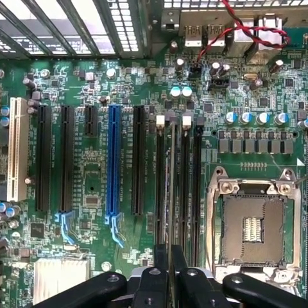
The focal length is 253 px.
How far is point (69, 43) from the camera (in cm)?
19.6
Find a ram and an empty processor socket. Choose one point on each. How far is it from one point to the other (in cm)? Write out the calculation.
Ram: at (172, 186), depth ~ 20.9 cm
Empty processor socket: at (254, 225), depth ~ 20.8 cm
Gap in the image plane ~ 7.5 cm
Depth gap = 20.9 - 20.8 = 0.1 cm
Straight-line distance = sqrt(gap in the image plane**2 + depth gap**2) = sqrt(7.5**2 + 0.1**2) = 7.5 cm
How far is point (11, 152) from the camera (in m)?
0.20
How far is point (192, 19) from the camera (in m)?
0.19
